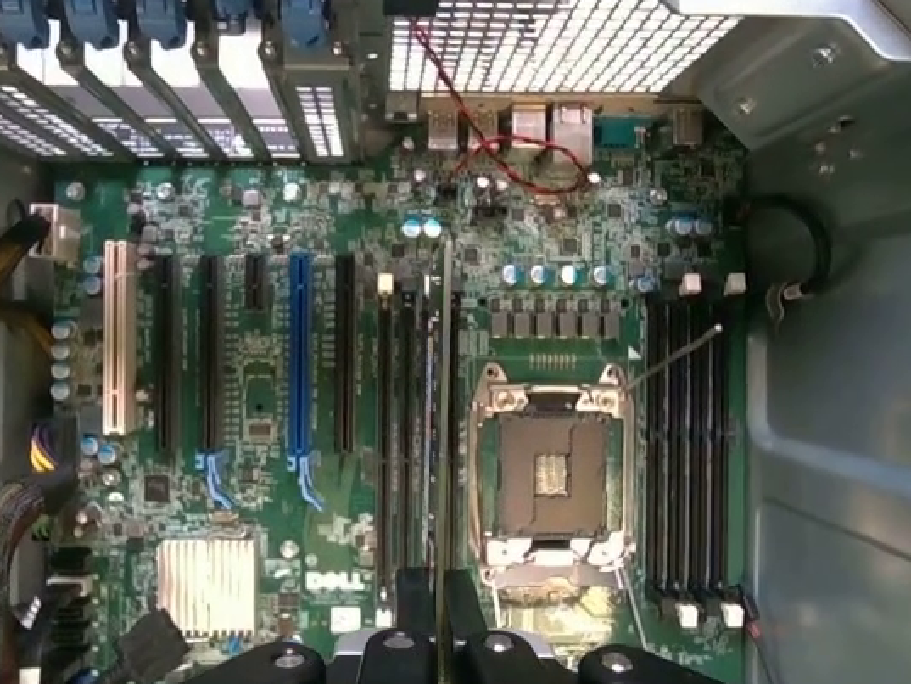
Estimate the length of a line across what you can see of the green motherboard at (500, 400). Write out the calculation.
Physical size ≈ 32.0 cm
Opposite edges: (56, 400), (742, 400)
Apparent size = 742 − 56 = 686 px
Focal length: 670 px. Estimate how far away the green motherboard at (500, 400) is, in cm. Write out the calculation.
Depth = focal length × physical size ÷ apparent size = 670 × 32.0 ÷ 686 = 31.3 cm
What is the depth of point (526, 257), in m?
0.312
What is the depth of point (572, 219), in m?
0.312
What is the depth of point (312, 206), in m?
0.312
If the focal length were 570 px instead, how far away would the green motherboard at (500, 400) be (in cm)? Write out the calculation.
Depth = focal length × physical size ÷ apparent size = 570 × 32.0 ÷ 686 = 26.6 cm
